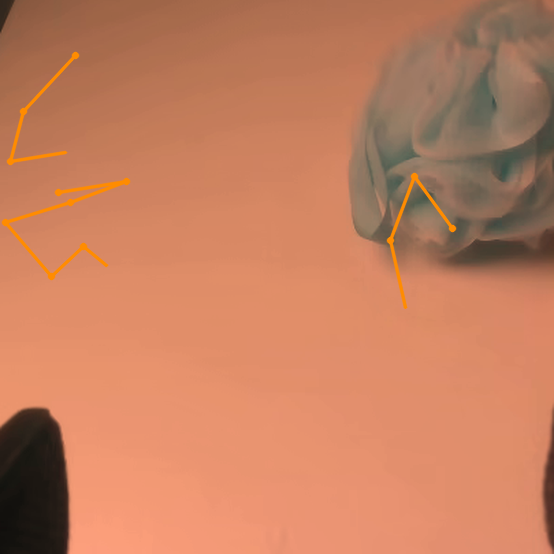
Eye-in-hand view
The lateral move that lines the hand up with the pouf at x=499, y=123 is 4.2 inches to the right.
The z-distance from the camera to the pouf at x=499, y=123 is 15.3 inches.
